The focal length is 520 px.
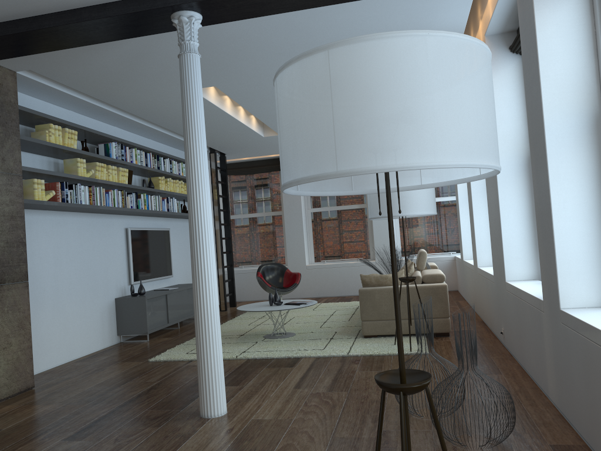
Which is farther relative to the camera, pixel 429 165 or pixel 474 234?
pixel 474 234

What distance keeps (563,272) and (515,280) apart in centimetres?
180

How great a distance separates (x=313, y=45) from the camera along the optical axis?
4846 millimetres

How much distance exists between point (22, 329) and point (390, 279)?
12.6 ft

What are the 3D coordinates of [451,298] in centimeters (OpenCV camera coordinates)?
(265, 127, 912)

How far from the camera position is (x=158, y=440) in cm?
330

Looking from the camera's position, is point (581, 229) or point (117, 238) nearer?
point (581, 229)

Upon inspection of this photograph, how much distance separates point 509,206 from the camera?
4849 mm

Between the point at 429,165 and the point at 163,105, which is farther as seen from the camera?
the point at 163,105

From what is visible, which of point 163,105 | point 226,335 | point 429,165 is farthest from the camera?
point 226,335

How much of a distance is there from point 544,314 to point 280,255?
801 cm

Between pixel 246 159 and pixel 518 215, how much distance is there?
7106 millimetres

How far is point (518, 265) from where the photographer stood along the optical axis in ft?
15.8

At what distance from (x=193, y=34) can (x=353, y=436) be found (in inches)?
116

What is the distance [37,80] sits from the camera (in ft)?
17.2

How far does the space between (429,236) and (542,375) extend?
23.0ft

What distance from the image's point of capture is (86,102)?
611cm

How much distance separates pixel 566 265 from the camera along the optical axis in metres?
3.09

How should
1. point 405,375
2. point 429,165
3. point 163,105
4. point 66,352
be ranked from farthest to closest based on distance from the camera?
1. point 163,105
2. point 66,352
3. point 405,375
4. point 429,165

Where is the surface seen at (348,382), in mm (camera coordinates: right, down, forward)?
(399, 1294, 4291)

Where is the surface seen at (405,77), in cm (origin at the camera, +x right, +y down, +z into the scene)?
(28, -39, 137)

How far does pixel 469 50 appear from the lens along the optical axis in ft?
4.70

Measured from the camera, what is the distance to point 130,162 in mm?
6904
